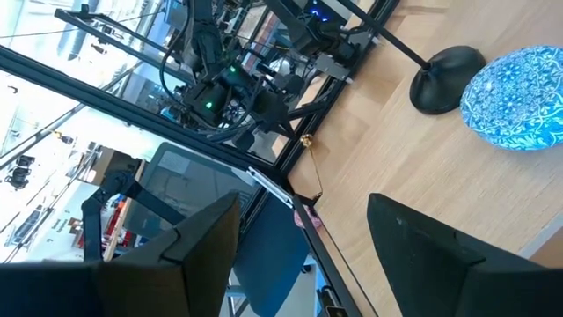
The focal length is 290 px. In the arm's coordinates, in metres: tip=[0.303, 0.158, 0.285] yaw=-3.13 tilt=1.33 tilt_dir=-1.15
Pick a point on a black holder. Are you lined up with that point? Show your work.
Black holder: at (446, 73)
Going straight down, the gripper lands at: (514, 281)
Gap right in the image ≈ 0.038 m, ignoring height (the point only appears left of the landing spot because of the viewpoint)
Gap up in the image ≈ 0.164 m
Image right, in the arm's axes = (cos(yaw), sin(yaw)) = (cos(-3.13), sin(-3.13)) = (-1.000, -0.012)
Image up, in the arm's axes = (-sin(yaw), cos(yaw)) = (0.012, -1.000)
Move = gap right × image right + gap up × image up = 0.038 × (-1.000, -0.012) + 0.164 × (0.012, -1.000) = (-0.036, -0.164) m
Goal = tip + move = (0.303, 0.158) + (-0.036, -0.164) = (0.267, -0.006) m
Length of the move = √((-0.036)² + (-0.164)²) = 0.168 m
Lined up (within 0.02 m)? 0.168 ≥ 0.02, so no
